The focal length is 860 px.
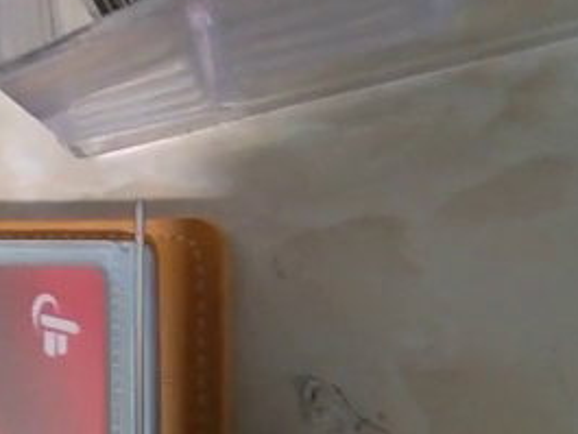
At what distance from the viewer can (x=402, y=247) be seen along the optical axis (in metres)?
0.133

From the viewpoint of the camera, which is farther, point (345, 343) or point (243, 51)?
point (345, 343)

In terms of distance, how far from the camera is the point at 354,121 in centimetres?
13.7

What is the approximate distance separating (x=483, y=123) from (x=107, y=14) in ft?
0.190

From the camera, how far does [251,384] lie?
14.0 centimetres

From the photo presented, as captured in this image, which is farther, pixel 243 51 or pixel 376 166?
pixel 376 166

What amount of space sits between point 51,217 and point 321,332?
0.054 meters

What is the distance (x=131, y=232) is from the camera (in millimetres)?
143

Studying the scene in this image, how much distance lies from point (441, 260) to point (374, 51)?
32 millimetres

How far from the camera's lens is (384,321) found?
0.439 feet

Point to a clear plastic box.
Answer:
(354, 9)

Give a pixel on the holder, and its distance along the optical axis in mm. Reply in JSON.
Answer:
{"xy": [188, 358], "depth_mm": 131}

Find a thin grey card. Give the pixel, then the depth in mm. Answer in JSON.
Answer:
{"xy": [138, 358], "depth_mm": 124}

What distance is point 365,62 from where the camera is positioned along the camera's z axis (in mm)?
131

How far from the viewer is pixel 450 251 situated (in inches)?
5.17

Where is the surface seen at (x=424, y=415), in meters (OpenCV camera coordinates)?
(0.020, 0.029, 0.132)

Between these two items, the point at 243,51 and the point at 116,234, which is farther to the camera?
the point at 116,234

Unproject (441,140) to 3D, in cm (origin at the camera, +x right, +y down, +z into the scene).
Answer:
(2.2, -1.1, 13.2)

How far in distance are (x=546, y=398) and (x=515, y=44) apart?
0.164ft

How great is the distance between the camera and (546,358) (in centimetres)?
12.7
